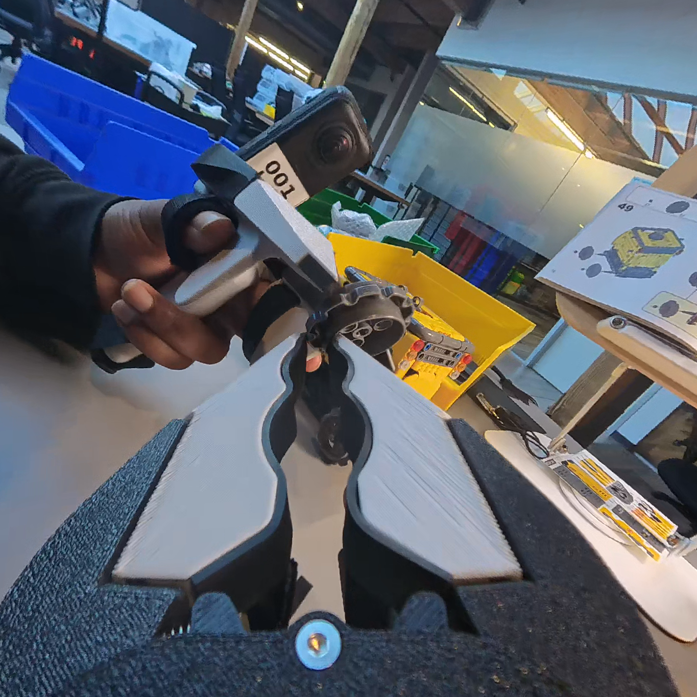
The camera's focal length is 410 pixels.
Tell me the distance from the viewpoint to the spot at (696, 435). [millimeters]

approximately 3309 millimeters

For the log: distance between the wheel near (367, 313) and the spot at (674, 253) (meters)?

approximately 0.376 meters

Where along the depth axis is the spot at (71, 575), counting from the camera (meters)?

approximately 0.058 meters

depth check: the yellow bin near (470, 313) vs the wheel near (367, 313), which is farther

the yellow bin

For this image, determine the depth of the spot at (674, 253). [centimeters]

approximately 38.3 centimeters

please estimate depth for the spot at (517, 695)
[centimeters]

approximately 4.6 centimeters

